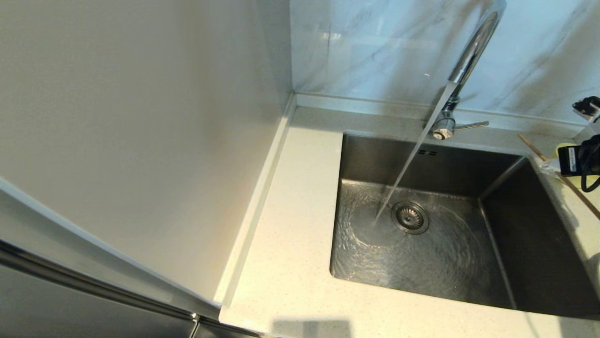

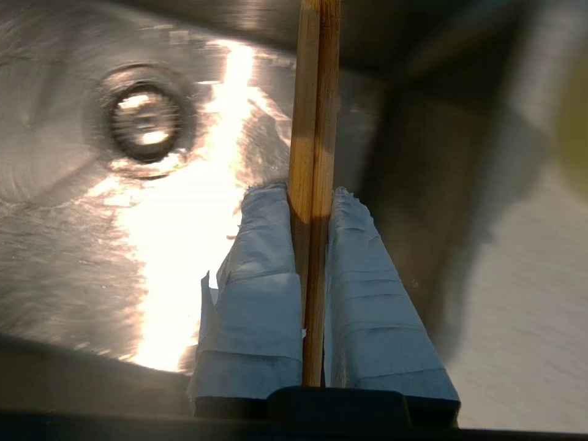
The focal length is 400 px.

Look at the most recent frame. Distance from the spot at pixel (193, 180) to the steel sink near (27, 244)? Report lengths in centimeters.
Around 19.3 cm.

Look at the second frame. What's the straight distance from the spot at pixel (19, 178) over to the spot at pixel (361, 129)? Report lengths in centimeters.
Best guess: 35.8 cm.

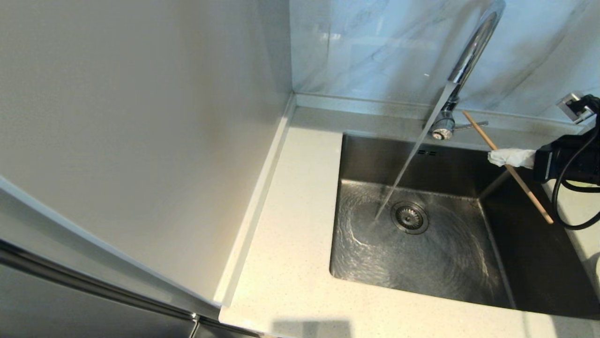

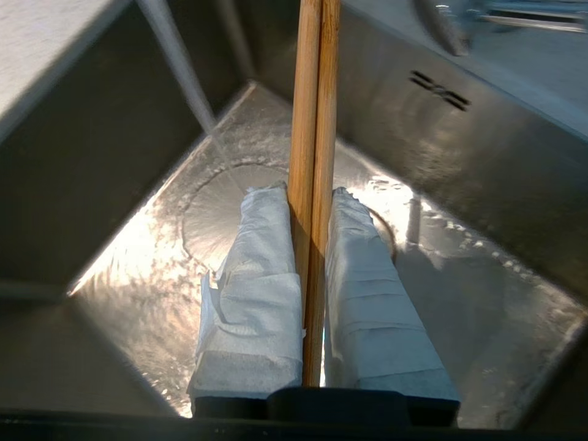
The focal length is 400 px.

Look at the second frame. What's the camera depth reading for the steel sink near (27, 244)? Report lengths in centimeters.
About 40.6 cm from the camera.

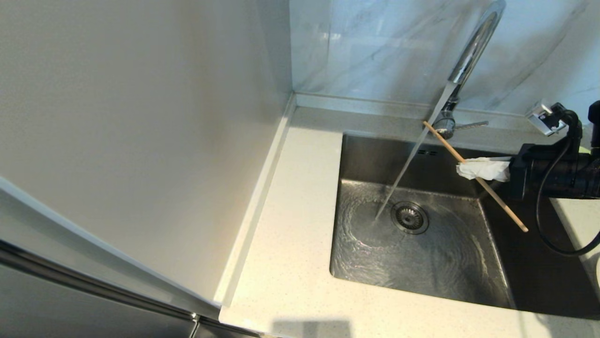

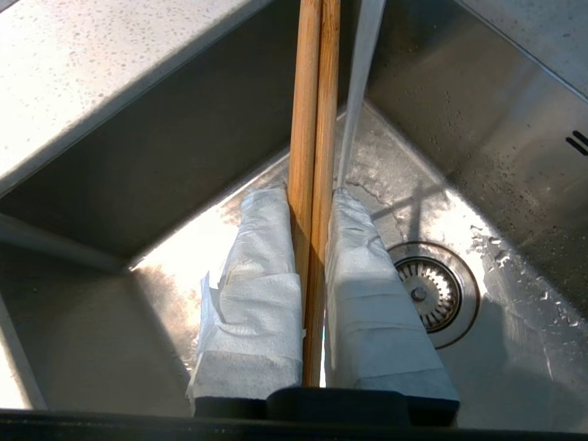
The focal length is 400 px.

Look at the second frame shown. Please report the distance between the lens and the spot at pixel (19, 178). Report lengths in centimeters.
Roughly 39.9 cm from the viewpoint.

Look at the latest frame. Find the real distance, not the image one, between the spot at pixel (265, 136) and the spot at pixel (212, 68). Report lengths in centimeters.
13.6 cm or so.

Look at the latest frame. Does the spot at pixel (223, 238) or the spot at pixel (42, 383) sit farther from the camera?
It's the spot at pixel (223, 238).

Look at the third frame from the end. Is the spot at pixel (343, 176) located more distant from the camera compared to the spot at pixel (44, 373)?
yes

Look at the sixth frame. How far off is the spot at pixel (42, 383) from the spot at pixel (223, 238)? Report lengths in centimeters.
Estimated: 26.0 cm.

